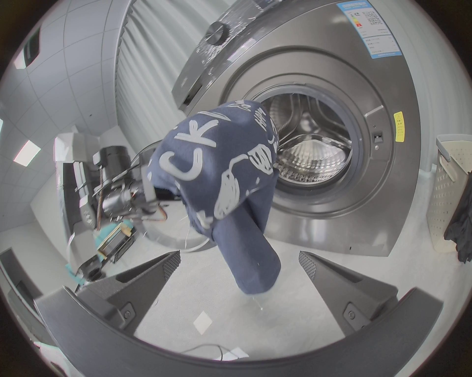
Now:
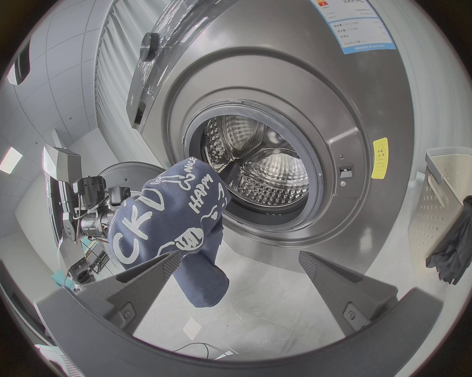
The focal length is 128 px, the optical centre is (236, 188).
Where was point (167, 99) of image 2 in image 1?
[231, 79]
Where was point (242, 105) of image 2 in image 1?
[303, 86]
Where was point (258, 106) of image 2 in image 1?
[316, 88]
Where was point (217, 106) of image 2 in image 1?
[282, 86]
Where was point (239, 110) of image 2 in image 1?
[301, 90]
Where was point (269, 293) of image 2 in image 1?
[302, 274]
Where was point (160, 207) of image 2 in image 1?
moved
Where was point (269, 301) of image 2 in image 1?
[302, 282]
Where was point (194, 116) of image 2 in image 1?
[257, 94]
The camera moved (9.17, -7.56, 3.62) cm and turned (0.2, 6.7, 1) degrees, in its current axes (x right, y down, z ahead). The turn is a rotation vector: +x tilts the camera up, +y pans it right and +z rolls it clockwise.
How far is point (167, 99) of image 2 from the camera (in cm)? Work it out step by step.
Match in image 1: (231, 79)
Lens distortion: too large to triangulate
Depth ≈ 20.2 cm
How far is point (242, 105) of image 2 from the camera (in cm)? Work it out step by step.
Match in image 1: (303, 86)
Lens distortion: too large to triangulate
Depth ≈ 15.7 cm
